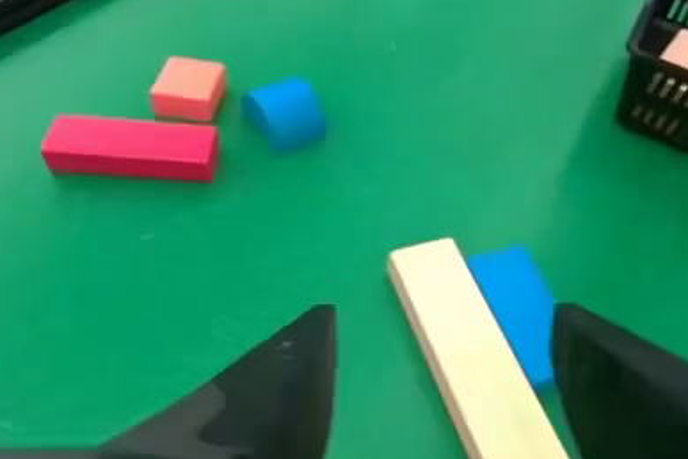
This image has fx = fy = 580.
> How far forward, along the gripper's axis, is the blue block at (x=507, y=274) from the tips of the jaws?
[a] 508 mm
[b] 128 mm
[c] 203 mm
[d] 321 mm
[b]
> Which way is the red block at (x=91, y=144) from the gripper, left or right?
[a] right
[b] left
[b]
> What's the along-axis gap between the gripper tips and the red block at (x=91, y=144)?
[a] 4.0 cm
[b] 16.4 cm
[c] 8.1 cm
[b]
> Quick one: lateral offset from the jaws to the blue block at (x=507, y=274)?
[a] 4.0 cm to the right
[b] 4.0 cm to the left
[a]
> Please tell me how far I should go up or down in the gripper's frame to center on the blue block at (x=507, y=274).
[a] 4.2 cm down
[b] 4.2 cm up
[a]
